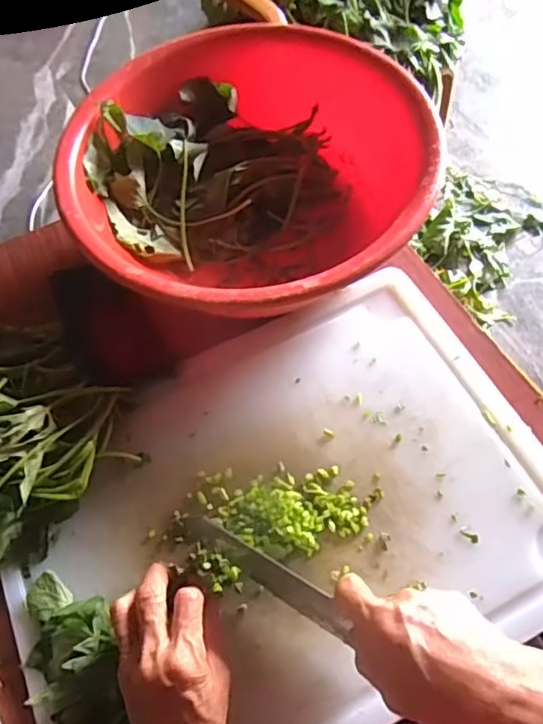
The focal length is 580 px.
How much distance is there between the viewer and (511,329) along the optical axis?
3.573 ft

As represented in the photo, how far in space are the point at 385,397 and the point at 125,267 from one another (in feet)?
0.815

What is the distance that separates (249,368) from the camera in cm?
53.3

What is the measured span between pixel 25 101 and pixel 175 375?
1245 mm

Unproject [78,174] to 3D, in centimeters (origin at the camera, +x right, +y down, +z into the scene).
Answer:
(-18.0, -17.5, 54.5)

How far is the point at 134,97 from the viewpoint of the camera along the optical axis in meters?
0.601

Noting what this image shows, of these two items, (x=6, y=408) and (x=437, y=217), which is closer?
(x=6, y=408)

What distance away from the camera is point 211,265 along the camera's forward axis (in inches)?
23.78

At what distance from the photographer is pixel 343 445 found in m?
0.492

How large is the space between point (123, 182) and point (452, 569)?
1.506ft

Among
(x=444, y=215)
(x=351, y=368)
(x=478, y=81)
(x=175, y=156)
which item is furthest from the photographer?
(x=478, y=81)

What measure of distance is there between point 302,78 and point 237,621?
0.533 meters

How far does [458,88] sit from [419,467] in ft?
4.125

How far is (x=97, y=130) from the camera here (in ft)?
1.882

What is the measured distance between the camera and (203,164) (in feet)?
2.014

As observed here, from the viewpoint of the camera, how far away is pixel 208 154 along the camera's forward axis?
24.23 inches

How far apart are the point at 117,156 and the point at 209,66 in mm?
140

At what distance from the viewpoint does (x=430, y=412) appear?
1.648 feet

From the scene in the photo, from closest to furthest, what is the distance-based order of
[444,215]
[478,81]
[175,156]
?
[175,156] < [444,215] < [478,81]

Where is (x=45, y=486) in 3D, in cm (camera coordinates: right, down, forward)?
(-17.7, 9.8, 45.7)

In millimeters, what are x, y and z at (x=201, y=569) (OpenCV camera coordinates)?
(-54, 158, 443)

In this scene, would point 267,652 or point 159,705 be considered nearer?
point 159,705

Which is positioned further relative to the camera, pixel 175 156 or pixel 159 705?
pixel 175 156
